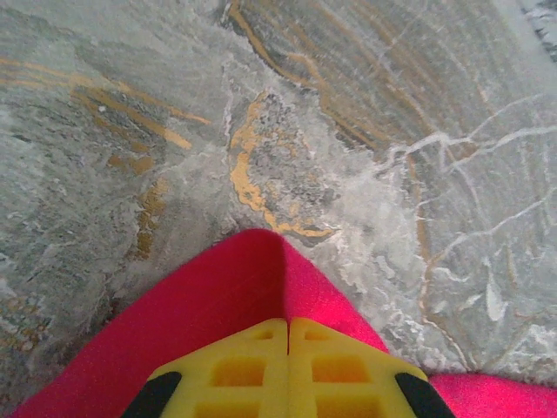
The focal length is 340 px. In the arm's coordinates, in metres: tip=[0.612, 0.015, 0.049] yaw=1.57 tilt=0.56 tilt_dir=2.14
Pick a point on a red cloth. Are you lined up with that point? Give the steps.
Red cloth: pixel (218, 296)
Going straight down, the gripper lands at: (268, 319)
Offset right in the image ~ -0.014 m
Offset up in the image ~ 0.009 m
Image right, in the arm's axes = (cos(yaw), sin(yaw)) = (cos(1.57), sin(1.57)) = (0.001, 1.000)
Image up, in the arm's axes = (-sin(yaw), cos(yaw)) = (-1.000, 0.001)
Move = offset right * image right + offset up * image up = -0.014 * (0.001, 1.000) + 0.009 * (-1.000, 0.001) = (-0.009, -0.014) m
Goal = tip + move = (0.612, 0.015) + (-0.009, -0.014) = (0.603, 0.001) m
Distance to move = sqrt((-0.009)**2 + (-0.014)**2) = 0.017 m
Lined up (within 0.02 m)? 0.017 < 0.02, so yes
